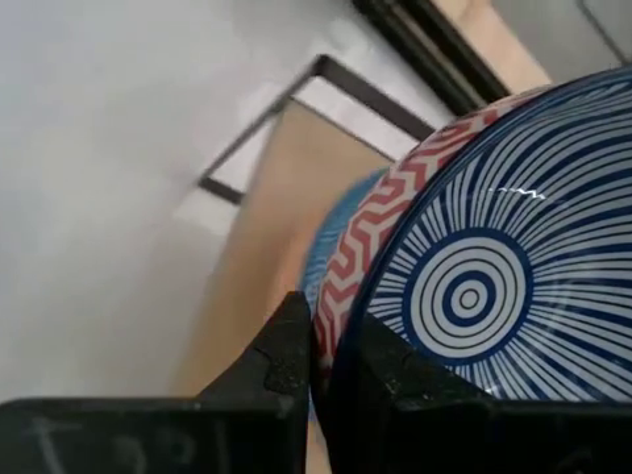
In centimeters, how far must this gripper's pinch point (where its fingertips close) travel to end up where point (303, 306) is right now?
1.4

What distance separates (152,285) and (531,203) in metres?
0.257

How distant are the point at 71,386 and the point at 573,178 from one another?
0.300 meters

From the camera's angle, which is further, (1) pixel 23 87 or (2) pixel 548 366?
(1) pixel 23 87

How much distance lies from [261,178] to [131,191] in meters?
0.154

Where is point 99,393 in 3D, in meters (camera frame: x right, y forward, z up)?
(-0.149, 0.277, -0.107)

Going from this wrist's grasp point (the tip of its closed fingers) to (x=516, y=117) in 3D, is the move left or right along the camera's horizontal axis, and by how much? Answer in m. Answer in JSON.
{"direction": "right", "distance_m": 0.041}

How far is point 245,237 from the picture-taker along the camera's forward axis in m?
0.196

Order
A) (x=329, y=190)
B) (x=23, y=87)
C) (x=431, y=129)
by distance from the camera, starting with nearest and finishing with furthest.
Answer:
1. (x=329, y=190)
2. (x=23, y=87)
3. (x=431, y=129)

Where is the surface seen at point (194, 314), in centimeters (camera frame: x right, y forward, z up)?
(-9.4, 31.9, -5.9)

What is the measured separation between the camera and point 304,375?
0.065 metres

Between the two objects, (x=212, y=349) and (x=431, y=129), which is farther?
(x=431, y=129)

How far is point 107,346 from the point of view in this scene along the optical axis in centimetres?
28.4

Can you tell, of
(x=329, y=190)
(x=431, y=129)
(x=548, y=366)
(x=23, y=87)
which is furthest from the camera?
(x=431, y=129)

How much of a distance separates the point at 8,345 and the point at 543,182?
0.304 metres

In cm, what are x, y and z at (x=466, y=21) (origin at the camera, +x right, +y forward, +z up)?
(18.5, 54.7, 26.8)

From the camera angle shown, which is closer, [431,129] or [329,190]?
[329,190]

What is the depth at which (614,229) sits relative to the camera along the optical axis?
141 millimetres

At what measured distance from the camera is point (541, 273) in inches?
5.80

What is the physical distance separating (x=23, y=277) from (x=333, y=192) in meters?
0.213

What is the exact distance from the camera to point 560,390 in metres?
0.154

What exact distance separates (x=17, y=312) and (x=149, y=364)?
0.307 feet

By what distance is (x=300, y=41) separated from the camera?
1.346ft

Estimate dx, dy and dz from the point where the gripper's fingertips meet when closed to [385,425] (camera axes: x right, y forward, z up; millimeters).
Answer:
(10, -50, -7)

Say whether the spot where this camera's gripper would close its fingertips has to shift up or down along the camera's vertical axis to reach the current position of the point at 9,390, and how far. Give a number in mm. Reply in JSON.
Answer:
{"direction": "down", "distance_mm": 79}

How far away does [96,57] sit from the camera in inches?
12.13

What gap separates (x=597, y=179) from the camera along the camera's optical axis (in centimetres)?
13.2
